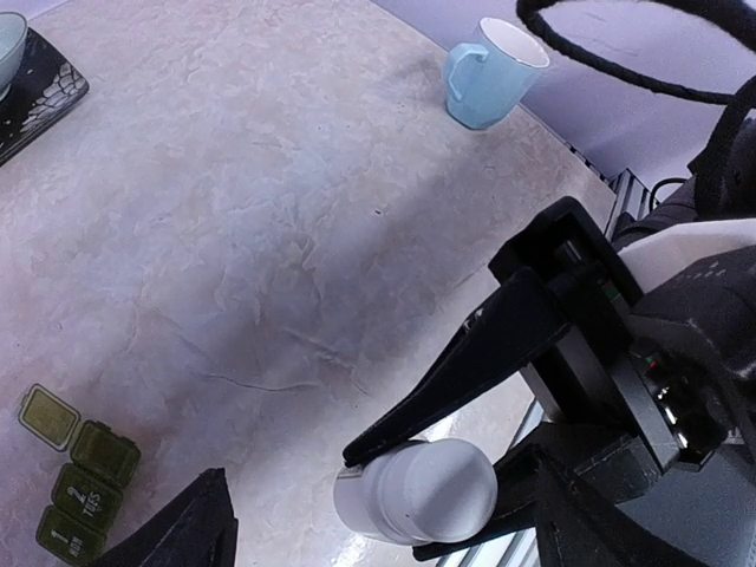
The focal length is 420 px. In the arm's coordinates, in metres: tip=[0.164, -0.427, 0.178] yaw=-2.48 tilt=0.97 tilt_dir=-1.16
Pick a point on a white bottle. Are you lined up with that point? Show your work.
White bottle: pixel (427, 493)
Where the gripper would land if it went straight down: (380, 490)
Gap right in the image ~ 0.010 m
Gap up in the image ~ -0.002 m
Image right, in the arm's axes = (cos(yaw), sin(yaw)) = (cos(-2.48), sin(-2.48)) = (-0.789, -0.614)
Image up, in the arm's axes = (-sin(yaw), cos(yaw)) = (0.614, -0.789)
Move = gap right * image right + gap up * image up = 0.010 * (-0.789, -0.614) + (-0.002) * (0.614, -0.789) = (-0.009, -0.005) m
Target = tip + move = (0.164, -0.427) + (-0.009, -0.005) = (0.155, -0.432) m
Length of the move = sqrt((-0.009)**2 + (-0.005)**2) = 0.010 m
Lined up (within 0.02 m)? 0.010 < 0.02, so yes
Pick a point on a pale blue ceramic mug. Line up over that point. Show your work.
Pale blue ceramic mug: pixel (489, 71)
Where the gripper would land if it went straight down: (380, 490)
Gap right in the image ~ 0.144 m
Gap up in the image ~ 0.345 m
Image right, in the arm's axes = (cos(yaw), sin(yaw)) = (cos(-2.48), sin(-2.48)) = (-0.789, -0.614)
Image up, in the arm's axes = (-sin(yaw), cos(yaw)) = (0.614, -0.789)
Move = gap right * image right + gap up * image up = 0.144 * (-0.789, -0.614) + 0.345 * (0.614, -0.789) = (0.098, -0.361) m
Target = tip + move = (0.164, -0.427) + (0.098, -0.361) = (0.262, -0.788) m
Length of the move = sqrt(0.098**2 + (-0.361)**2) = 0.374 m
Already lined up (within 0.02 m)? 0.374 >= 0.02, so no
